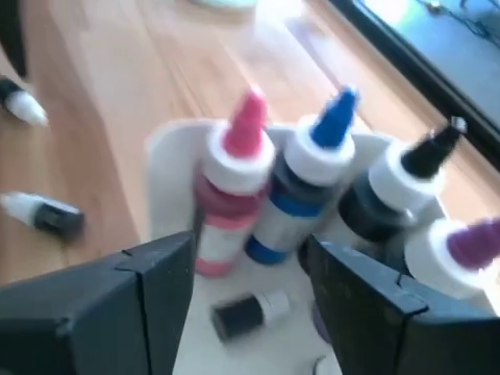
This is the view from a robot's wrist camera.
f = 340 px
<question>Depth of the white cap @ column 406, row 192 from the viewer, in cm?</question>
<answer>14.0 cm</answer>
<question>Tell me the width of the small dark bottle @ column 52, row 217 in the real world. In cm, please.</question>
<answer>1.7 cm</answer>
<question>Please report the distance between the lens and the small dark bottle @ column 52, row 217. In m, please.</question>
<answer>0.189 m</answer>
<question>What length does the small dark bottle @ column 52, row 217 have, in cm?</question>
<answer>5.4 cm</answer>
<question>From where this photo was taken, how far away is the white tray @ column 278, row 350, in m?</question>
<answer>0.180 m</answer>
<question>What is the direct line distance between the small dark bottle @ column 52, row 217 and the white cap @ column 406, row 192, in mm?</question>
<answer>180 mm</answer>
